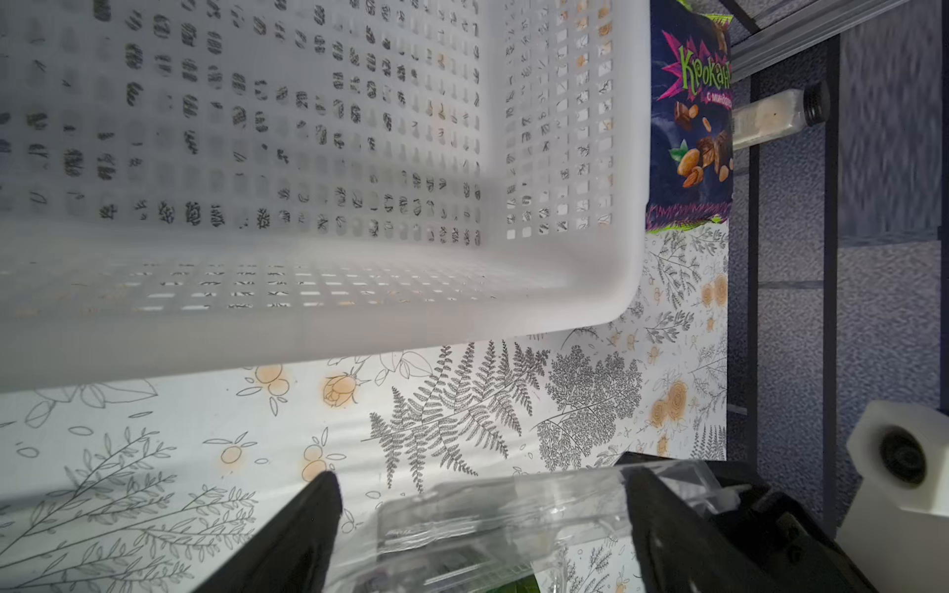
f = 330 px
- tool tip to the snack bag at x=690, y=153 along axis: 29.9 centimeters.
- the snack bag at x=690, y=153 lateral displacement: 21.4 centimeters to the right.
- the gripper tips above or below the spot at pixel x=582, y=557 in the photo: Above.
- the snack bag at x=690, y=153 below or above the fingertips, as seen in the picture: Above.
